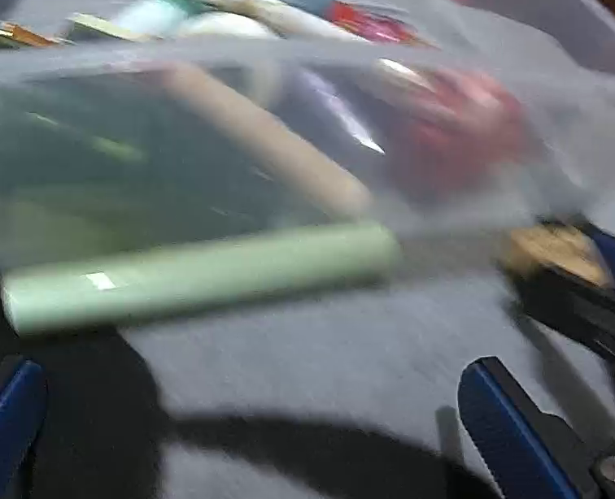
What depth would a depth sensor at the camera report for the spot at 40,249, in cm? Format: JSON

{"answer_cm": 11.4}

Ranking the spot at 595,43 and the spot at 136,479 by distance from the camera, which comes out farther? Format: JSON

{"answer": "spot at 595,43"}

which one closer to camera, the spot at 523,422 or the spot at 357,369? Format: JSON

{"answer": "spot at 523,422"}

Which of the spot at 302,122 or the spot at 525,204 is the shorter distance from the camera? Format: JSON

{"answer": "spot at 302,122"}

